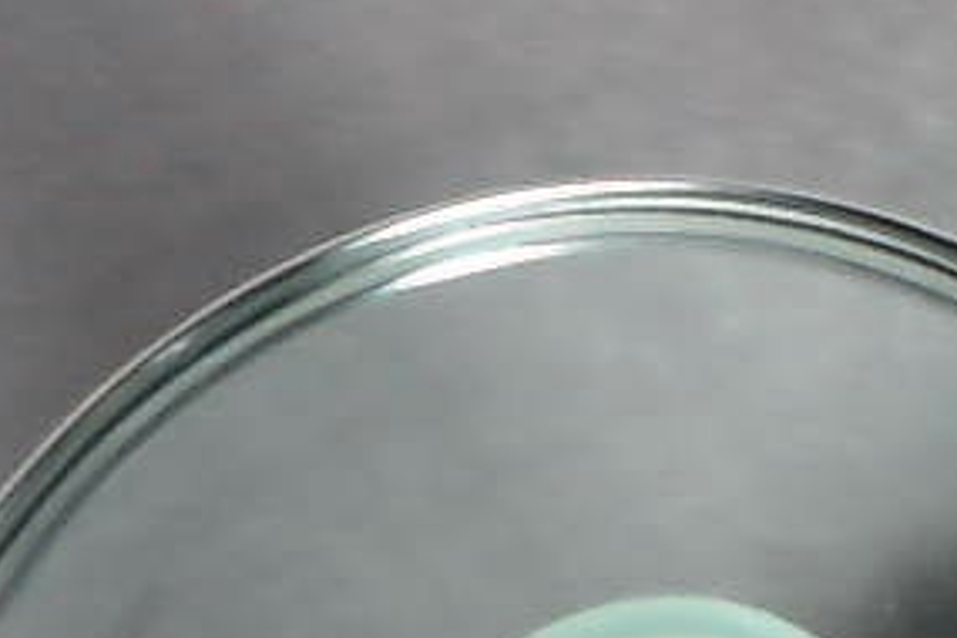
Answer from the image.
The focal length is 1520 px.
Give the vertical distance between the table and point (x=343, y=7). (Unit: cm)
Its height is 0.0 cm.
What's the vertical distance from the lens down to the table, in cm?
It's 38.2 cm up.
